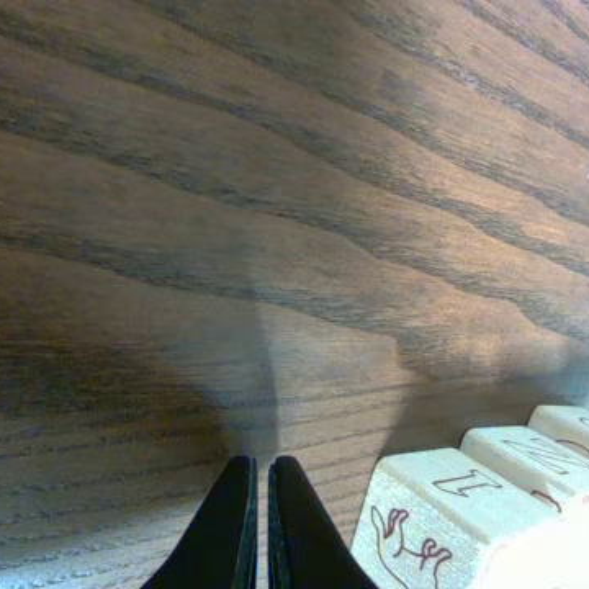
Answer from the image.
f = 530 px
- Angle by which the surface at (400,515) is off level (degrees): 89 degrees
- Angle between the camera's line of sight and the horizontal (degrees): 50 degrees
